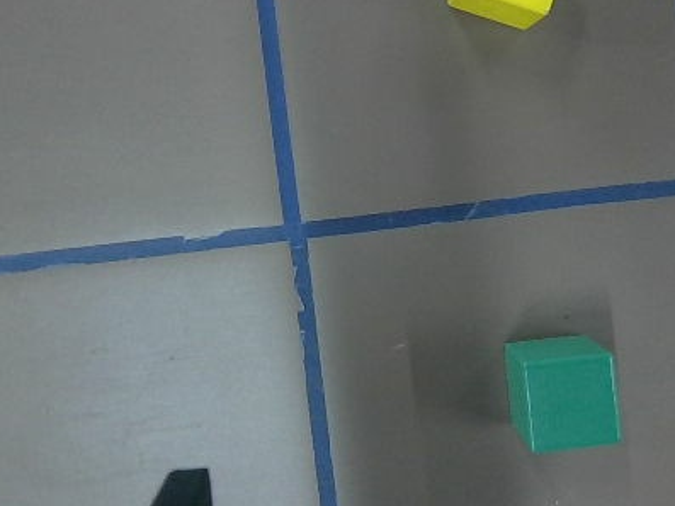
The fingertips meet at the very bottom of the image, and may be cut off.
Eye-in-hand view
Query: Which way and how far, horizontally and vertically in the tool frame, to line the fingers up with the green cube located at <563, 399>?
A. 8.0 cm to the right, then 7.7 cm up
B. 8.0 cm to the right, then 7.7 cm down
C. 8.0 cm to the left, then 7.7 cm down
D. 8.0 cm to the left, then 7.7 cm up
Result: B
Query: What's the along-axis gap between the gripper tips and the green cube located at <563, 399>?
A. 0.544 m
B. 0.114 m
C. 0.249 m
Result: C
